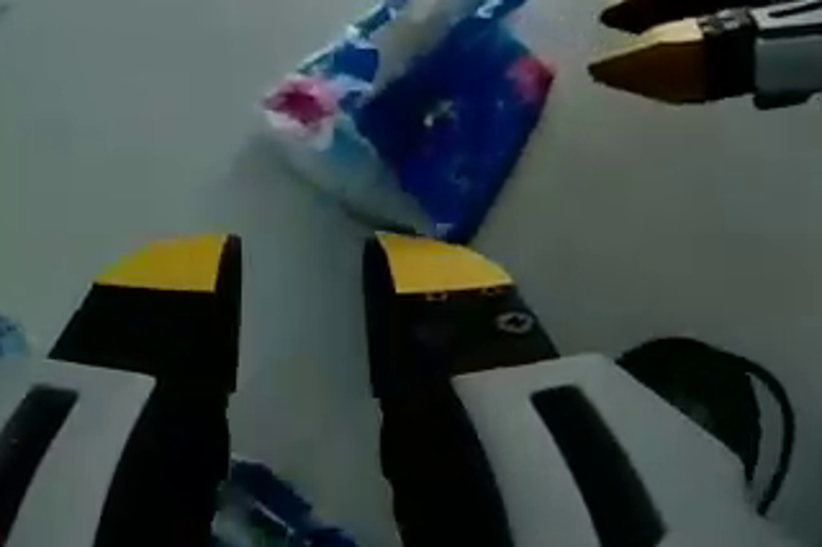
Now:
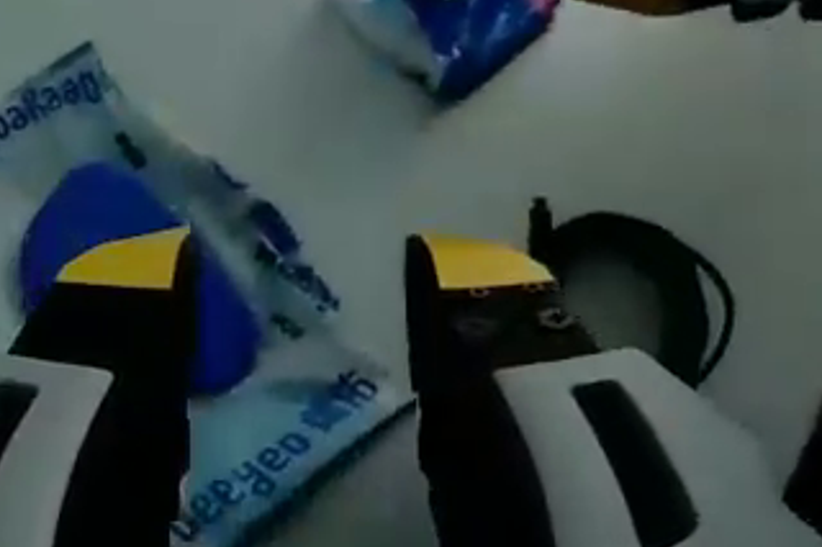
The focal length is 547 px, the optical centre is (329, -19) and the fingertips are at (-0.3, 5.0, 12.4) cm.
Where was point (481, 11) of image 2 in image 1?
[472, 126]
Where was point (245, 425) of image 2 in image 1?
out of view
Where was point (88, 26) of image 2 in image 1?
out of view
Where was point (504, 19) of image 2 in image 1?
[501, 127]
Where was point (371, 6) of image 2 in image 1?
[328, 154]
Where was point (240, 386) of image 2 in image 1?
out of view
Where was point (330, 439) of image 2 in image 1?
out of view
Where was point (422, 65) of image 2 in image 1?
[404, 218]
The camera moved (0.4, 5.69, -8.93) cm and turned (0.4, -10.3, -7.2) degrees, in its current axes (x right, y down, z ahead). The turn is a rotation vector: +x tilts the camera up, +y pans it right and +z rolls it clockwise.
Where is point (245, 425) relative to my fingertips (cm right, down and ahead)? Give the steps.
Same point in image 1: out of view, so can't triangulate
Depth ≈ 14.3 cm
Right of the camera ≈ -2.9 cm
Down from the camera ≈ 15.5 cm
From the fingertips = (right, down, depth) − fingertips = (-2.9, 15.5, 14.3) − (-0.3, 5.0, 12.4) = (-2.6, 10.5, 1.9) cm
Would closing now pinch that exact spot? no
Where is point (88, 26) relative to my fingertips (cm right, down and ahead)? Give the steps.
Same point in image 1: out of view, so can't triangulate
Depth ≈ 29.9 cm
Right of the camera ≈ -14.1 cm
Down from the camera ≈ 2.6 cm
From the fingertips = (right, down, depth) − fingertips = (-14.1, 2.6, 29.9) − (-0.3, 5.0, 12.4) = (-13.8, -2.4, 17.5) cm
Would closing now pinch that exact spot? no
